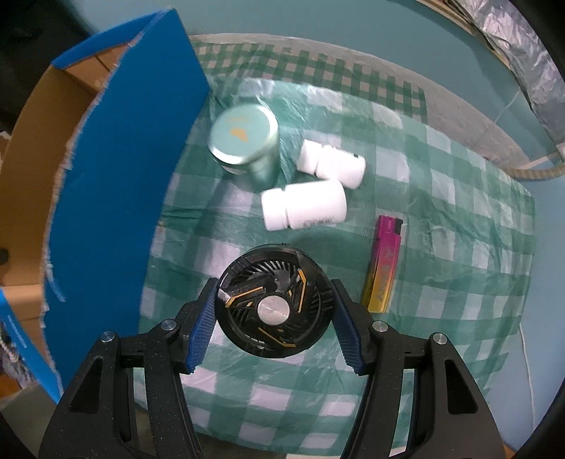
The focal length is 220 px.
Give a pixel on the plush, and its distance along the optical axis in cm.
Not in frame.
Tell me the distance from the viewpoint to the round black fan.
10.4cm.
At which pixel can you see the table, and how far away, in cm?
(459, 211), 17.1cm
Point to the pink lighter, then give the depth in cm.
(382, 268), 16.1cm
Could you work out the distance between the point at (290, 337) and the green tin at (247, 141)?
11.1cm.
In terms of distance from the camera, does the point at (284, 152) exceed the point at (367, 93)?
Nope.
